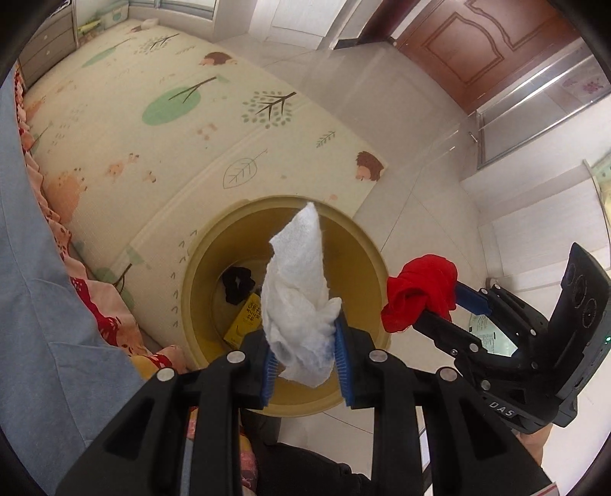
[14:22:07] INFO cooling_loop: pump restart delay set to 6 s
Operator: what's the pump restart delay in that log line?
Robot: 6 s
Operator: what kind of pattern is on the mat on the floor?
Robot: it has little cartoon trees, leaves and hedgehogs printed on a cream background.
Operator: From this vantage point, how far off is the yellow packet seen at (246,318)?
Robot: Close to 46.5 cm.
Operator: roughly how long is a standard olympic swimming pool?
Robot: 50 metres
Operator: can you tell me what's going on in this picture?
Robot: a black gripper is holding a crumpled white tissue or cloth over a round bin, with a second gripper holding something red off to the right, in a room with a tiled floor.
